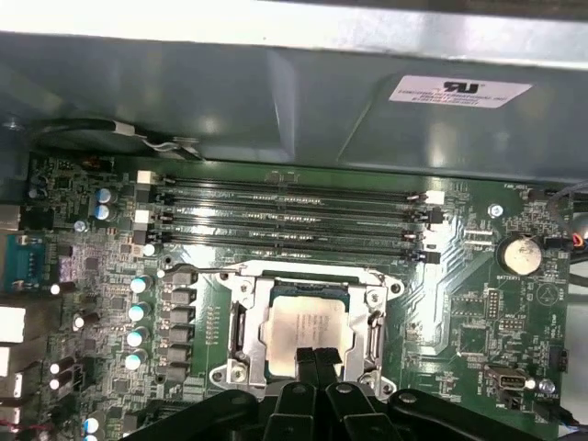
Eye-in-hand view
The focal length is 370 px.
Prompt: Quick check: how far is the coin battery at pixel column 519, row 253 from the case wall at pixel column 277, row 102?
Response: 16 cm.

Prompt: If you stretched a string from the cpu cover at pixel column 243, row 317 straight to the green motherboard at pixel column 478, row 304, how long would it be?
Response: 13 cm.

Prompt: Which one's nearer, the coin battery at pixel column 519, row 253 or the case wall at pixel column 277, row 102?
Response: The case wall.

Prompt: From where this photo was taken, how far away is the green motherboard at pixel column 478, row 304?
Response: 20 cm.

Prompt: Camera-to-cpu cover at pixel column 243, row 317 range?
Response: 20 cm.

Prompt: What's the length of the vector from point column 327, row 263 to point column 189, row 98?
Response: 12 cm.

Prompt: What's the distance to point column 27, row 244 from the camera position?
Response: 20 cm.

